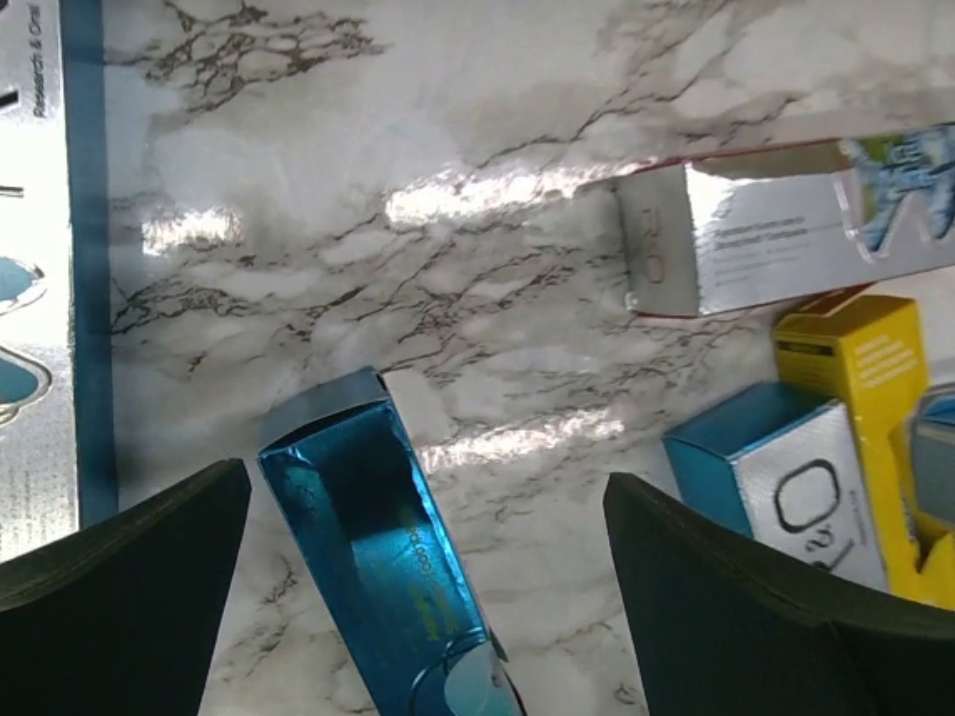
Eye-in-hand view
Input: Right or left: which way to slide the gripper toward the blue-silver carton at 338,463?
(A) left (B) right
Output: A
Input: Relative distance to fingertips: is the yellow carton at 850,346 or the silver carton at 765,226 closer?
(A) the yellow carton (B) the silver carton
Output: B
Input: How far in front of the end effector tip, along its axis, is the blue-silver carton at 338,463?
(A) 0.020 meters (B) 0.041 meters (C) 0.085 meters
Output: A
